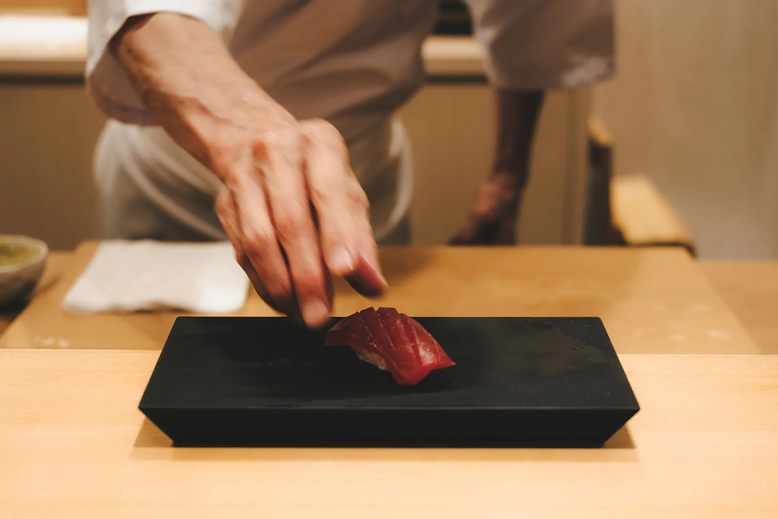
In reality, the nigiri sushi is 30 millimetres wide.
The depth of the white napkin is 739 millimetres.
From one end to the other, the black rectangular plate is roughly 242 millimetres.
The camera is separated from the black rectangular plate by 493 millimetres.
